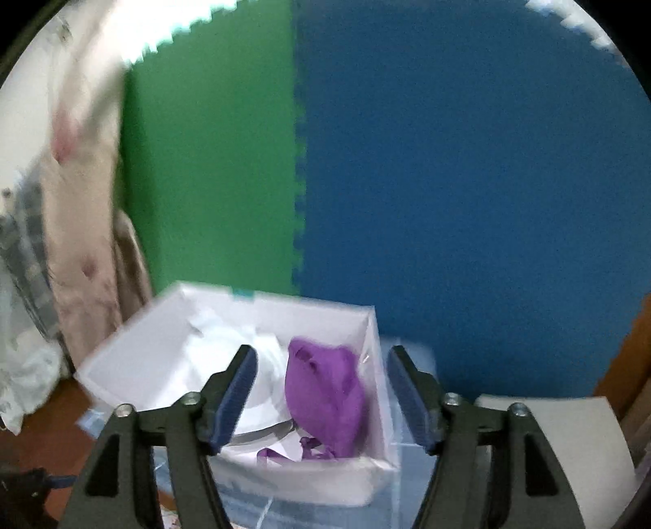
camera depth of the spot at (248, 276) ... 55 cm.
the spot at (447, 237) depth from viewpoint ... 39 cm.
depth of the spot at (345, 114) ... 35 cm.
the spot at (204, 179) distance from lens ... 50 cm.
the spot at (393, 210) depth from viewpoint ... 41 cm.
